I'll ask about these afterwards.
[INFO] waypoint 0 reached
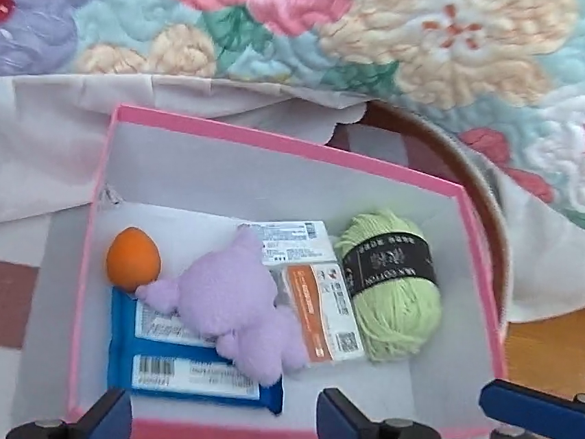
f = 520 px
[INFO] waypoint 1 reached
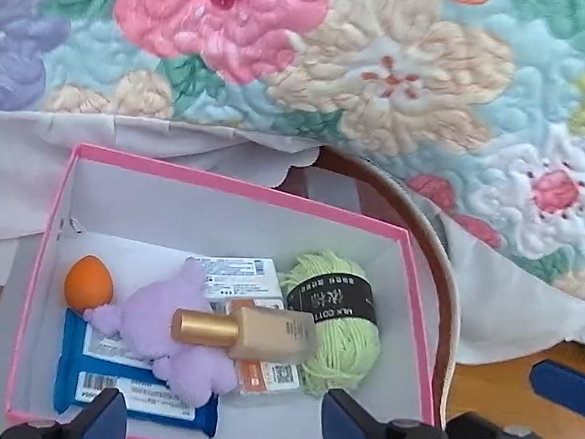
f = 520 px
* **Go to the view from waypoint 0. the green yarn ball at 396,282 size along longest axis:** 0.12 m.
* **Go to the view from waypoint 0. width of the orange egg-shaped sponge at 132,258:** 0.04 m.
